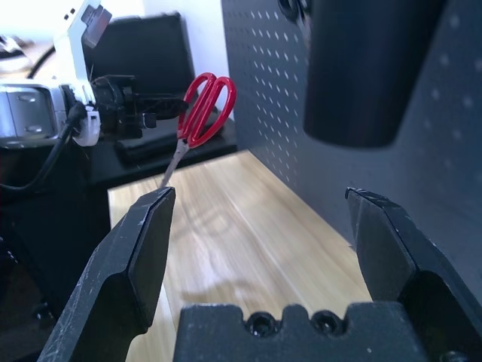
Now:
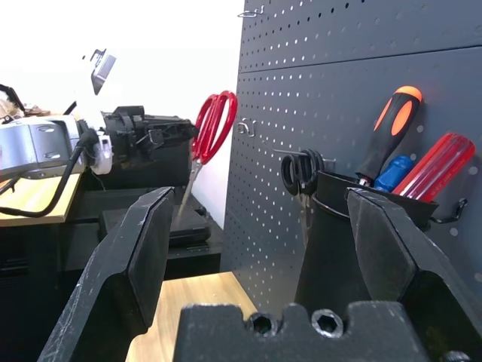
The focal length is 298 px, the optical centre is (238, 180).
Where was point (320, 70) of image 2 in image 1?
out of view
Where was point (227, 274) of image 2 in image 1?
[244, 153]
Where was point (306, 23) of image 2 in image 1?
out of view
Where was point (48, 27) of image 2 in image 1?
out of view
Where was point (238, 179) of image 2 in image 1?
[235, 45]
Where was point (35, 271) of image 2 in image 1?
[62, 188]
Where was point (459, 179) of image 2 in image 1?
out of view
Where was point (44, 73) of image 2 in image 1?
out of view
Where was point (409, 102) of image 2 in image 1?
out of view
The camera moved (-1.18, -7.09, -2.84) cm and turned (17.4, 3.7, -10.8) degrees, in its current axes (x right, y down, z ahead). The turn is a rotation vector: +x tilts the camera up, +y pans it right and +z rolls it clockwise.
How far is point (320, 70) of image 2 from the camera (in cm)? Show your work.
In image 1: out of view, so can't triangulate
Depth ≈ 37.3 cm
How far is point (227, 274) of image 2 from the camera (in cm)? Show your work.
In image 1: (244, 153)
Lens distortion: small
With the camera's turn undone = (244, 153) rotated by (-17.4, -3.7, 10.8) degrees = (221, 244)
Disparity in y = 244 - 274 = -30 px
Pixels from centre = 244 - 180 = 64 px
Depth = (focal length · move down - pixels from centre · move ahead) / disparity = (298 · (-7.09) - 64 · (-2.84)) / (-30) = (-2112.82 - (-181.76)) / (-30) = -1931.06 / (-30) = 64.4 cm
